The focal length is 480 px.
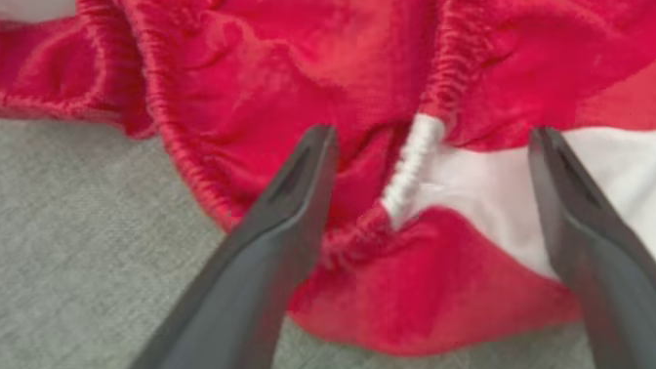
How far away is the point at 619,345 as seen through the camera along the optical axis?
62mm

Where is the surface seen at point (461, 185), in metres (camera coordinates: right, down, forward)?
(0.031, 0.001, 0.107)

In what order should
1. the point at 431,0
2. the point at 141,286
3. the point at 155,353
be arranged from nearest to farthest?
1. the point at 155,353
2. the point at 431,0
3. the point at 141,286

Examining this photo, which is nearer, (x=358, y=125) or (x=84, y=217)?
(x=358, y=125)

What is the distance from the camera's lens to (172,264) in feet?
0.41

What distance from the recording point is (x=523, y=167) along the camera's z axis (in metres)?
0.10

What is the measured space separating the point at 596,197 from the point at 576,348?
1.64 inches

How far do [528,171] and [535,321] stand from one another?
0.105ft

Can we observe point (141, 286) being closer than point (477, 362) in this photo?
No

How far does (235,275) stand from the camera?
0.243 ft

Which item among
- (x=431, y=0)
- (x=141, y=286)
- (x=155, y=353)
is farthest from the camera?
(x=141, y=286)

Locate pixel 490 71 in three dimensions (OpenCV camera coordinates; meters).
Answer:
(0.039, -0.027, 0.107)

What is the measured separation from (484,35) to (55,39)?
0.11 meters

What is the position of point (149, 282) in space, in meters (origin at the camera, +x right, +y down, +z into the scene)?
(-0.041, 0.022, 0.125)

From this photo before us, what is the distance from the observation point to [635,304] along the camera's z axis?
0.06m

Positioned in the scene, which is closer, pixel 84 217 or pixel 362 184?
pixel 362 184

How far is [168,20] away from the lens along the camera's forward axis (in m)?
0.11

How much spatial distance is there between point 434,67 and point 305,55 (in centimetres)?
3.3

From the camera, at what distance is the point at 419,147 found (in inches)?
3.65

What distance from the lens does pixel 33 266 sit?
133 millimetres

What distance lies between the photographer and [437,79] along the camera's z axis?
0.301ft

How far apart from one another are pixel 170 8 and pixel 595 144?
3.94 inches
